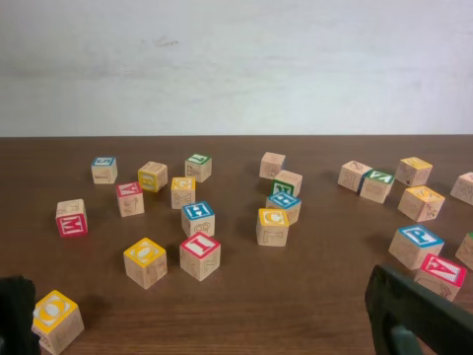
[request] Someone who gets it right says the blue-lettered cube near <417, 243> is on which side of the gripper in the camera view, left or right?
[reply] right
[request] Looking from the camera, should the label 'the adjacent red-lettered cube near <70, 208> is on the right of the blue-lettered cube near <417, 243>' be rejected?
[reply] yes
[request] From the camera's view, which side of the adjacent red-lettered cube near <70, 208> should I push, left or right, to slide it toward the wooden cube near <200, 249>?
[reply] left
